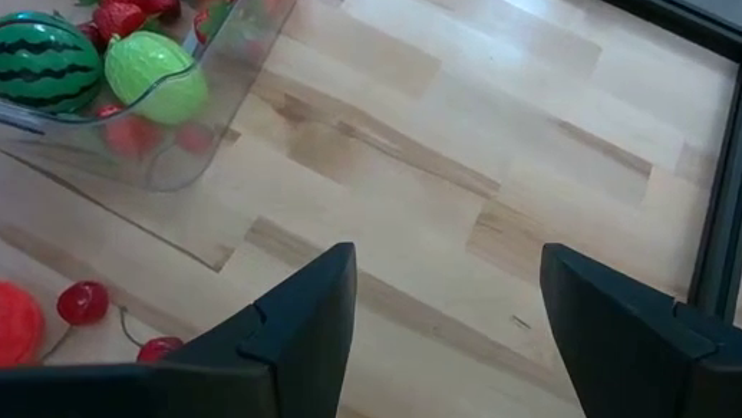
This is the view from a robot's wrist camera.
range to the toy watermelon at [38, 58] from gripper tips - 29.0 centimeters
finger alignment to the red fruit at [82, 302] - 19.4 centimeters to the left / 9.4 centimeters down
jaw tips to the red fruit at [82, 302] forward along the gripper's pointing direction - 11.8 centimeters
